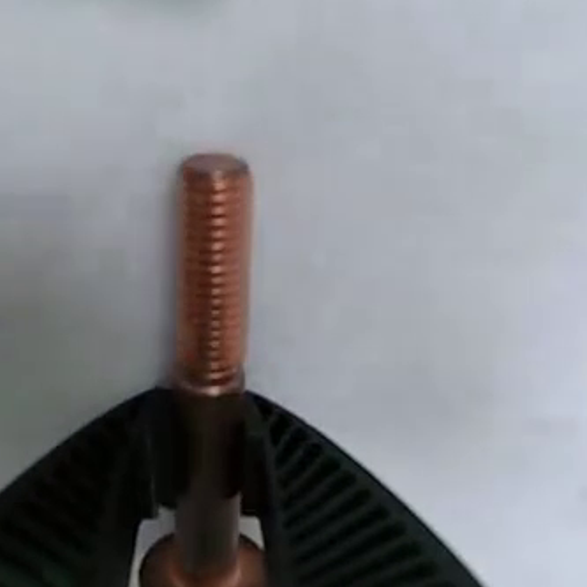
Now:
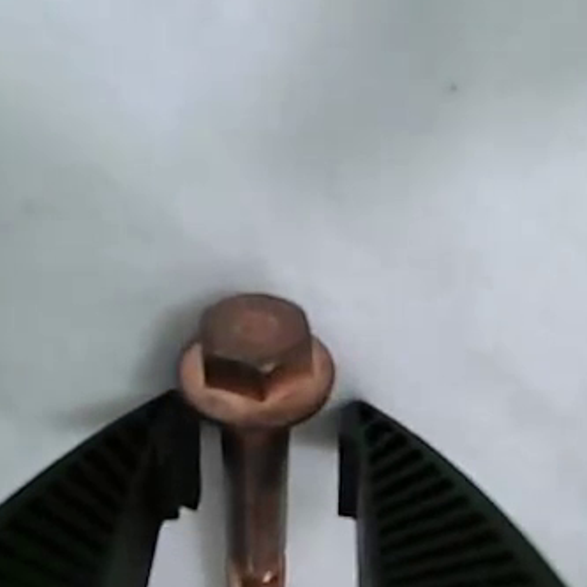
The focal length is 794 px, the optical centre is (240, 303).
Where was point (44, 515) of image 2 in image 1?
on the gripper
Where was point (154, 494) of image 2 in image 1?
on the gripper
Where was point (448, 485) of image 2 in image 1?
on the gripper
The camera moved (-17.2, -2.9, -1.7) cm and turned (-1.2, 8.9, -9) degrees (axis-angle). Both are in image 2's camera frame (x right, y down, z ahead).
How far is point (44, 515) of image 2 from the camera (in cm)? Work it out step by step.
Same point in image 1: it moves with the camera, so can't triangulate
Depth ~ 10.2 cm
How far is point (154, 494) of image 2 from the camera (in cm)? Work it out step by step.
Same point in image 1: it moves with the camera, so can't triangulate
Depth ~ 11.7 cm
